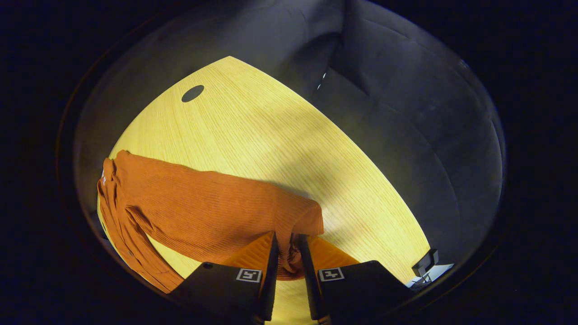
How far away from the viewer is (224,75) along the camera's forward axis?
0.752 feet

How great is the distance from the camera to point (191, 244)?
0.116 m

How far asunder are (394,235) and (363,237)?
0.165ft

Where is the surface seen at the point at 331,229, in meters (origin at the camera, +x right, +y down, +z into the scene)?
(0.045, 0.078, 0.137)

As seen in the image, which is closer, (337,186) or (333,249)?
(333,249)

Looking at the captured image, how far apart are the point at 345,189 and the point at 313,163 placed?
5.0 cm

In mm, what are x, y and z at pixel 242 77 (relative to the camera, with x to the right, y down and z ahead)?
(-92, -196, 222)

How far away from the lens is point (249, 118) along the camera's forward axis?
0.186m

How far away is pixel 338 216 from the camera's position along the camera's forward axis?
0.142 meters

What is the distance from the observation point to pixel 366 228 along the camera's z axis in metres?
0.135

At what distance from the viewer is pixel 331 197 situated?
149mm

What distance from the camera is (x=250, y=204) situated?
13.9 cm

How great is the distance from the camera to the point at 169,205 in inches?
5.32

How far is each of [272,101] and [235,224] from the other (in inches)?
7.56

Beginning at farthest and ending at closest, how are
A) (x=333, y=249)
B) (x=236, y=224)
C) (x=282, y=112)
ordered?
(x=282, y=112)
(x=236, y=224)
(x=333, y=249)

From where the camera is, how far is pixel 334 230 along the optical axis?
0.137 meters

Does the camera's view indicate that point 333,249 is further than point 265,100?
No

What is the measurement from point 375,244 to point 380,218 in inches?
1.49

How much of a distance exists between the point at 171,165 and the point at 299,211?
186 millimetres

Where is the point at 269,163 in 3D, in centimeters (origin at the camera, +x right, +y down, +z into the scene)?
(-2.3, -0.4, 16.5)

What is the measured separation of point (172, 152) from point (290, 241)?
0.745 feet

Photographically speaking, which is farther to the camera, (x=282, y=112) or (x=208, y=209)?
(x=282, y=112)

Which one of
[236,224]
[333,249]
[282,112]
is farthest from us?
[282,112]
